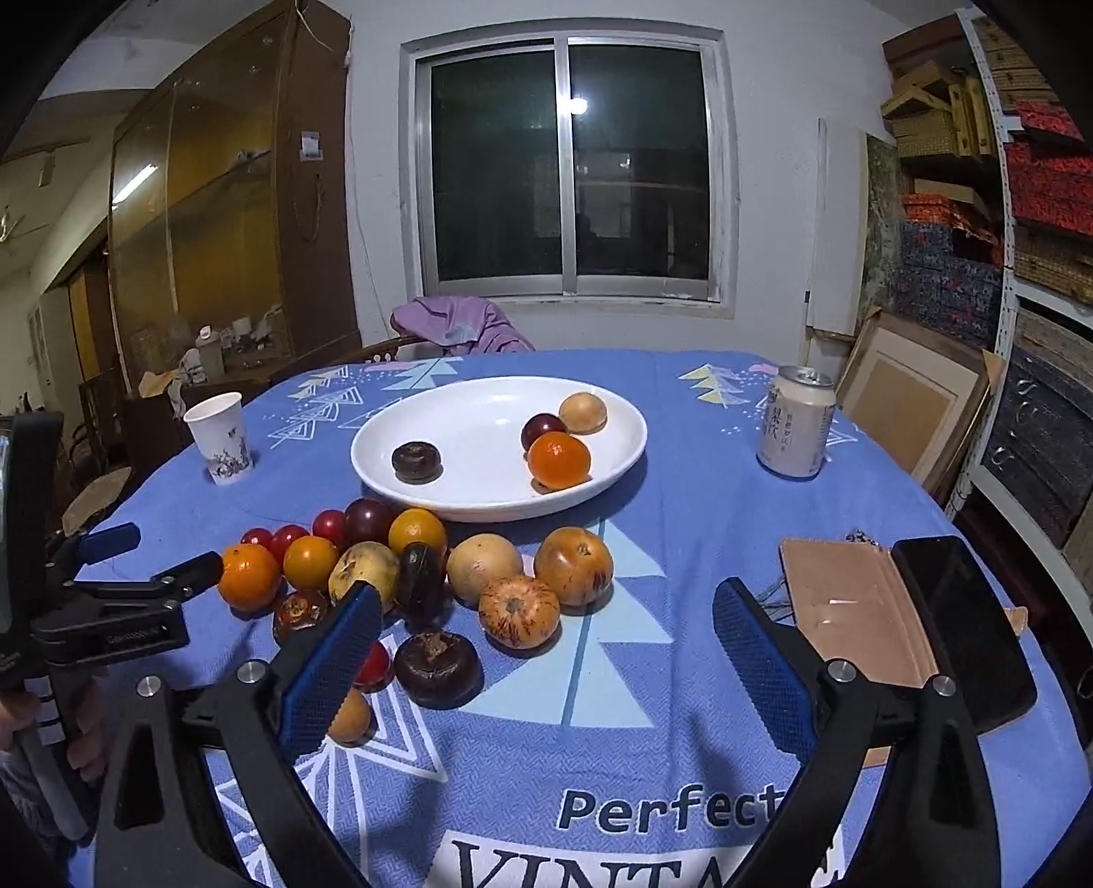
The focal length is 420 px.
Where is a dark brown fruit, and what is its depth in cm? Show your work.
Position in the image: (415, 462)
Opposite edges: (393, 467), (441, 458)
Size in pixels = sqrt((441 - 393)^2 + (467 - 458)^2) = 49 px
Actual size: about 4.0 cm
Depth = focal length * actual size / size in pixels = 420 * 4.0 / 49 = 34.3 cm
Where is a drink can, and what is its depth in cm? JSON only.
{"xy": [796, 431], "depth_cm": 31.1}
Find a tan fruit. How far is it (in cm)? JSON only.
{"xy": [583, 412], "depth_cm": 39.2}
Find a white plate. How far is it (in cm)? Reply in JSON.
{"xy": [479, 506], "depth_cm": 25.4}
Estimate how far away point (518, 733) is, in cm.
16.1
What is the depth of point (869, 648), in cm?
16.7
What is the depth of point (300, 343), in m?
1.131
